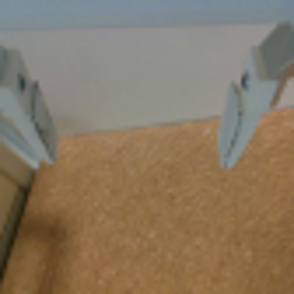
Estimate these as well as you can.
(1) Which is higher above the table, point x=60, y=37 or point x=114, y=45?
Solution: point x=60, y=37
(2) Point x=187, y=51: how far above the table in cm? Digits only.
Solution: 11.0
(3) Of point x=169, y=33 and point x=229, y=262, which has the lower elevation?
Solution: point x=229, y=262
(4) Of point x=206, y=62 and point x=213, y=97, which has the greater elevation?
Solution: point x=206, y=62
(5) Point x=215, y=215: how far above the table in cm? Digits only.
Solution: 0.0
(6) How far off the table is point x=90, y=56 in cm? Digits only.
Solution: 13.0
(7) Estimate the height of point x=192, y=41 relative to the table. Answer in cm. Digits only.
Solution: 12.1
